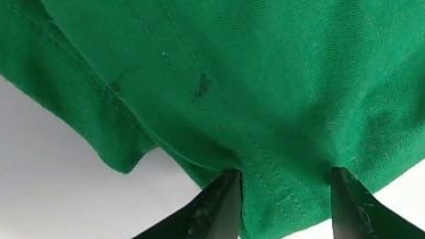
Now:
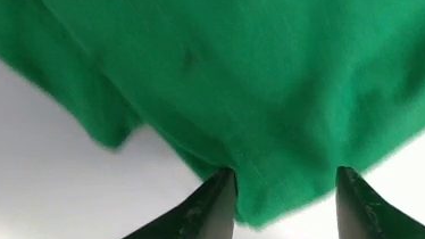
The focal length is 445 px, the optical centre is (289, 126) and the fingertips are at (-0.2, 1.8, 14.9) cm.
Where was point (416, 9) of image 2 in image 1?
out of view
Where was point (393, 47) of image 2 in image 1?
[406, 72]
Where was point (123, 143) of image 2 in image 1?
[135, 166]
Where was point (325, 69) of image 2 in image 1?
[337, 93]
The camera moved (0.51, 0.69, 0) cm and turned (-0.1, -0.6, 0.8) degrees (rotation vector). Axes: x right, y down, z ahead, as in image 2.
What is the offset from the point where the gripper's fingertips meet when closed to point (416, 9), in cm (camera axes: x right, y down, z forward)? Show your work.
Match in image 1: out of view, so can't triangulate
Depth ≈ 13.0 cm
Right of the camera = (x - centre x) × depth / focal length = (416 - 289) × 13.0 / 445 = 3.7 cm
Down from the camera = (y - centre y) × depth / focal length = (9 - 126) × 13.0 / 445 = -3.4 cm
Offset = (right, down, depth) - fingertips = (3.7, -3.4, 13.0) - (-0.2, 1.8, 14.9) = (3.9, -5.2, -1.9) cm
Between the fingers? no
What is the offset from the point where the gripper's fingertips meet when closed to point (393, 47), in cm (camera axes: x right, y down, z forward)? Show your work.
Match in image 1: (406, 72)
Lens distortion: small
Corrected for the turn = (406, 72) rotated by (0.1, 0.6, -0.8) degrees = (410, 69)
Parallax in y = 69 - 47 = 22 px
Pixels from centre = 69 - 126 = -57 px
Depth = (focal length × move down - pixels from centre × move ahead) / parallax = (445 × 0.69 - (-57) × 0) / 22 = (307.05 - 0) / 22 = 307.05 / 22 = 14.0 cm
Right of the camera = (x - centre x) × depth / focal length = (393 - 289) × 14.0 / 445 = 3.3 cm
Down from the camera = (y - centre y) × depth / focal length = (47 - 126) × 14.0 / 445 = -2.5 cm
Offset = (right, down, depth) - fingertips = (3.3, -2.5, 14.0) - (-0.2, 1.8, 14.9) = (3.5, -4.3, -0.9) cm
Between the fingers? no
